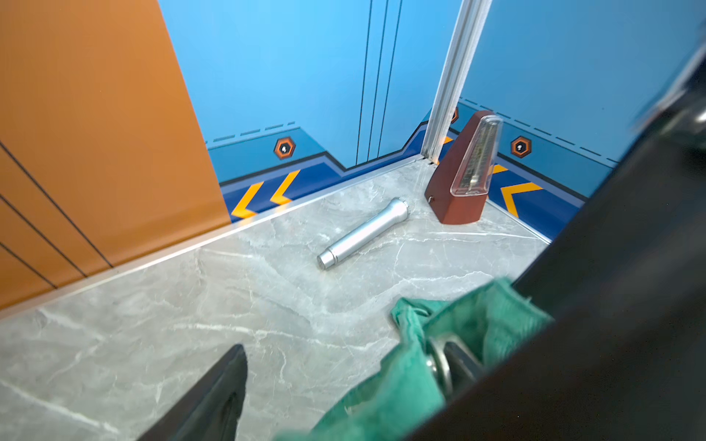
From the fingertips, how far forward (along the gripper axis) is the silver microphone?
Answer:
Roughly 33.4cm
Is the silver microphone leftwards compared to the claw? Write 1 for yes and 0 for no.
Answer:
0
